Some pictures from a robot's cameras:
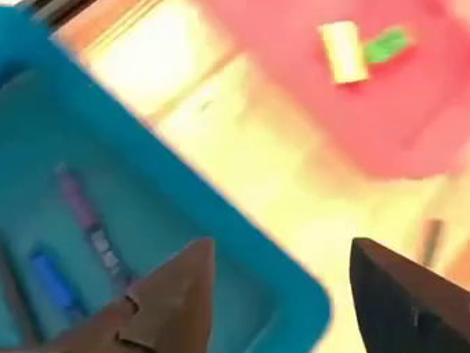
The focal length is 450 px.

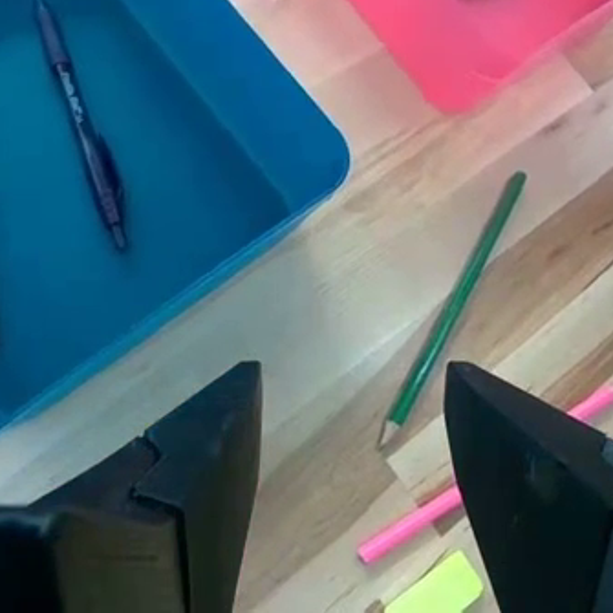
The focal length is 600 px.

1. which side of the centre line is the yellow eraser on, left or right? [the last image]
Right
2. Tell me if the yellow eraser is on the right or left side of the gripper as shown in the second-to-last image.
Right
